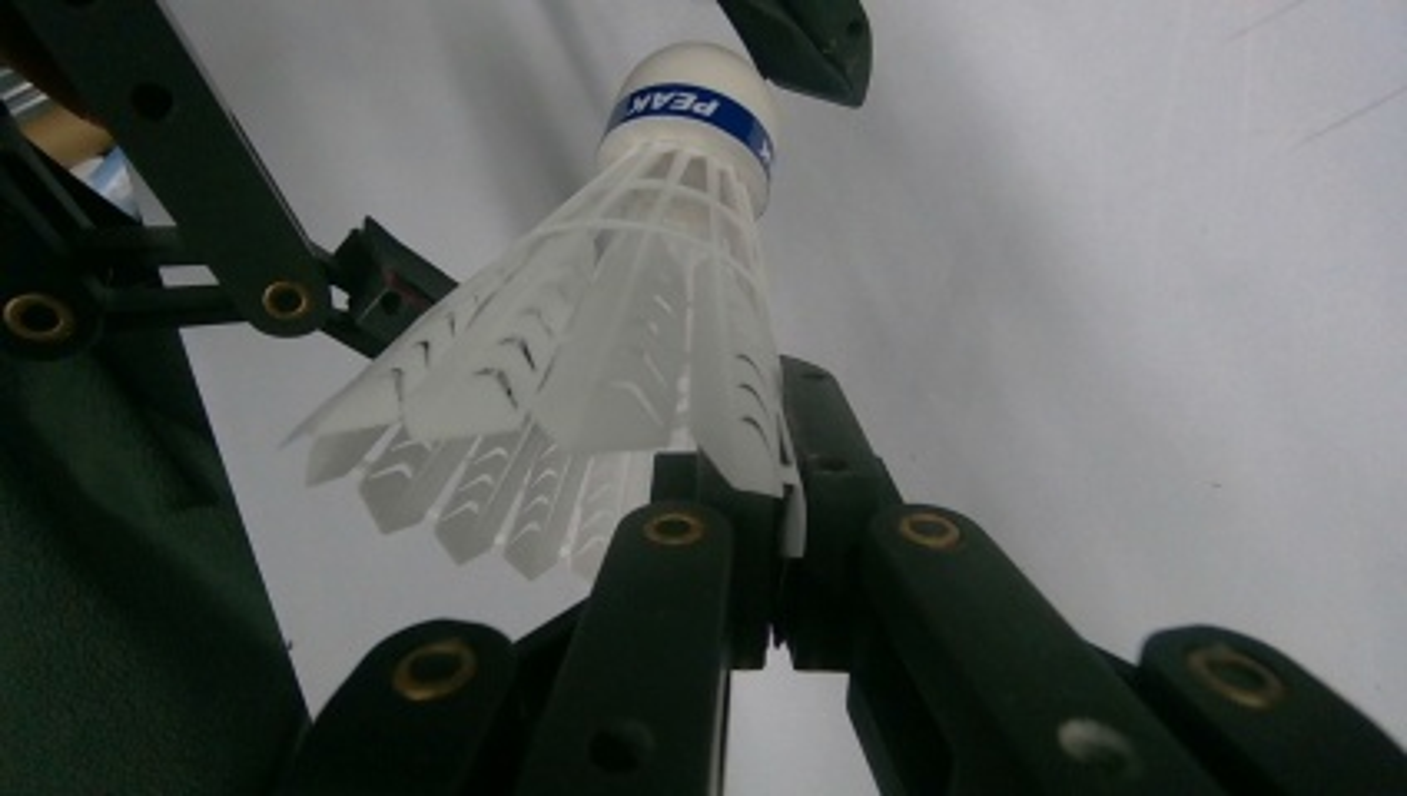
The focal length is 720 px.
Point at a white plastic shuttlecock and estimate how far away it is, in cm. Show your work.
Pixel: (589, 356)
Endpoints: (506, 252), (763, 492)
Size in pixels = sqrt((763 - 506)^2 + (492 - 252)^2) = 352 px
True size: about 3.7 cm
Distance = focal length * true size / size in pixels = 720 * 3.7 / 352 = 7.6 cm
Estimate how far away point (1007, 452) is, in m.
0.164
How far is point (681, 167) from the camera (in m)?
0.080
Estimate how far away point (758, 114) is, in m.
0.086
